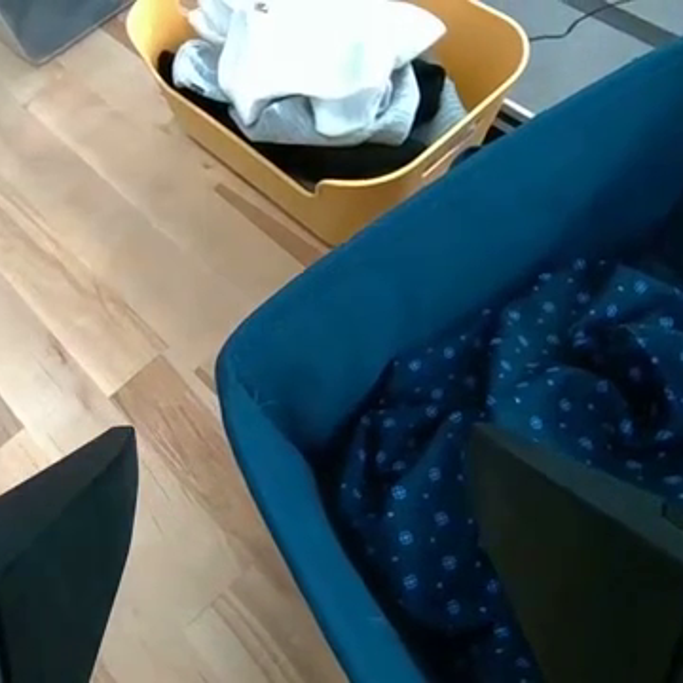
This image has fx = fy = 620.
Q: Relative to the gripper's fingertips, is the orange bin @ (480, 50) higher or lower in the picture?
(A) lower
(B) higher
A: (B)
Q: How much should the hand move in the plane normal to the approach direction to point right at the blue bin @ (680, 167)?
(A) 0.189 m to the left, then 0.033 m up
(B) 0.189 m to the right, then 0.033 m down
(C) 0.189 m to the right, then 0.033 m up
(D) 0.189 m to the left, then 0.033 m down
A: (C)
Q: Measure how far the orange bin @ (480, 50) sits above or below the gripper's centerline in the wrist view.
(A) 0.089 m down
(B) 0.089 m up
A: (B)
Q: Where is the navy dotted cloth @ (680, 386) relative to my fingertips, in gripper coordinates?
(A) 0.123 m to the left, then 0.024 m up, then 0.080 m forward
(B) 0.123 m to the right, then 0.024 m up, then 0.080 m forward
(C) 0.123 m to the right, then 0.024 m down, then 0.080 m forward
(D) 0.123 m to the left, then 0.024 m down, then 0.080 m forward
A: (C)
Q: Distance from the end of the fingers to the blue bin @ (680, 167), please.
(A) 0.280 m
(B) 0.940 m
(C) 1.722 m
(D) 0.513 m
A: (A)
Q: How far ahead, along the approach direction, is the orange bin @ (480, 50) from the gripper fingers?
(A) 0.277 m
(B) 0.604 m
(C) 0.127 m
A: (A)
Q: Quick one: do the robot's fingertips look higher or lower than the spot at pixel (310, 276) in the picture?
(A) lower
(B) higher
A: (A)
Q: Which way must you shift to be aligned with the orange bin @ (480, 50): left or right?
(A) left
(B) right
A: (B)
